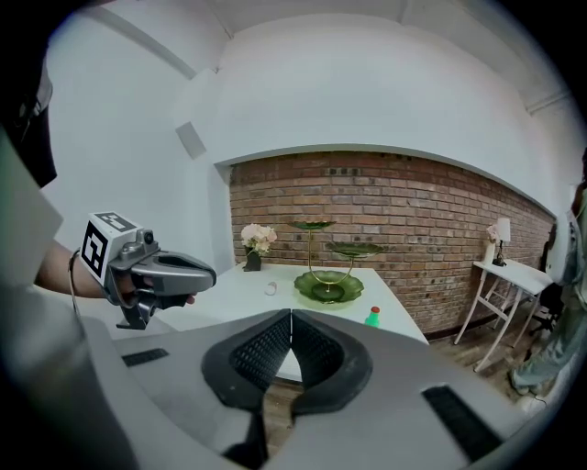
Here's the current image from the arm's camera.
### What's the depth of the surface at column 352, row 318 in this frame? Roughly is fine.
approximately 0.36 m

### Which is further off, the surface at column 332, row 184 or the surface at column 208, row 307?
the surface at column 332, row 184

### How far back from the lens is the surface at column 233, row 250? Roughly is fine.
approximately 1.01 m

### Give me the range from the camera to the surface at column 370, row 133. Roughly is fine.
approximately 0.57 m

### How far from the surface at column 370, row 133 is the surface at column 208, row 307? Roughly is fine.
approximately 1.07 m

